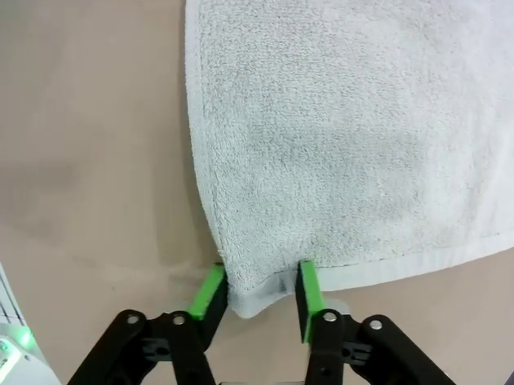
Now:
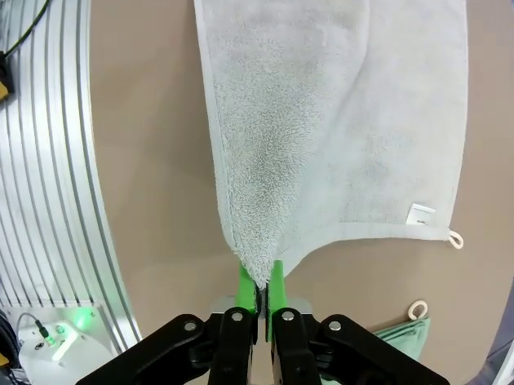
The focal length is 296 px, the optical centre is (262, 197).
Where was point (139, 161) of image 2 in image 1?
[27, 174]
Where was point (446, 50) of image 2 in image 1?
out of view
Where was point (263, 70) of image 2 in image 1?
out of view
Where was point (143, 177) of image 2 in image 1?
[33, 202]
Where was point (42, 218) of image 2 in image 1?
out of view
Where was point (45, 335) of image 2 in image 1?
out of view
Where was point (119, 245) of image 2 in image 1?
[19, 298]
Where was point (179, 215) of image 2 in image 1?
[92, 271]
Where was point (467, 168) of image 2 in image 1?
out of view
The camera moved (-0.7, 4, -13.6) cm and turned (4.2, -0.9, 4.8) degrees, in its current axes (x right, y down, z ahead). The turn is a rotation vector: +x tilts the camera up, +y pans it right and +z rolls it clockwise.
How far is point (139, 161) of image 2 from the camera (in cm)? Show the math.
In image 1: (27, 174)
Lens distortion: too large to triangulate
Depth ~ 25.6 cm
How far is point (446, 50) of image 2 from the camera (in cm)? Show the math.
In image 1: out of view, so can't triangulate
Depth ~ 27.3 cm
